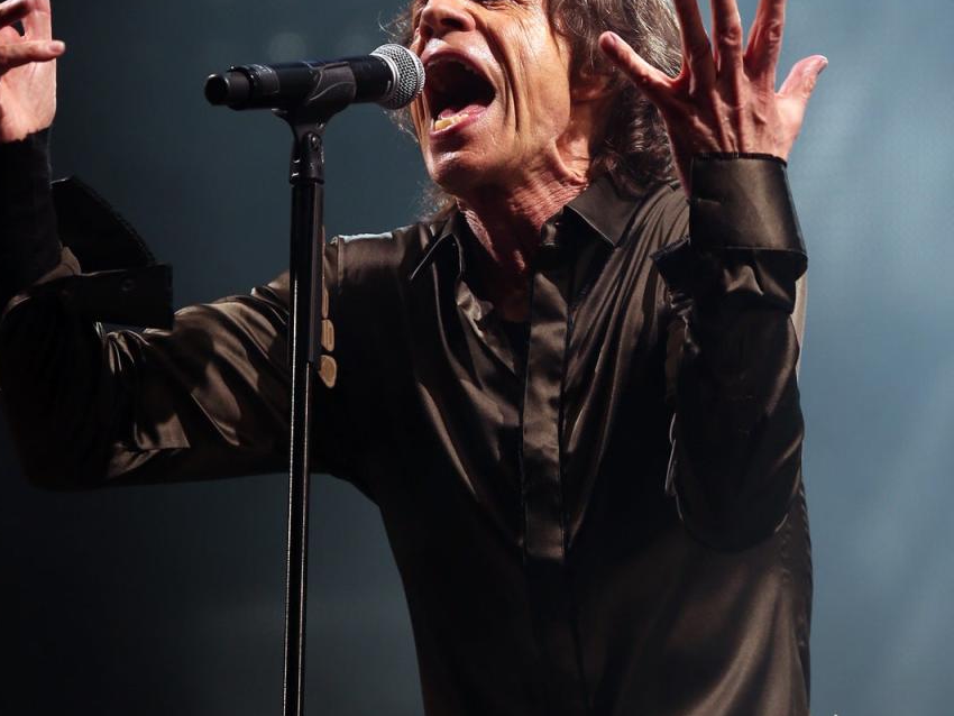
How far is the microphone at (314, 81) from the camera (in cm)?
519.9
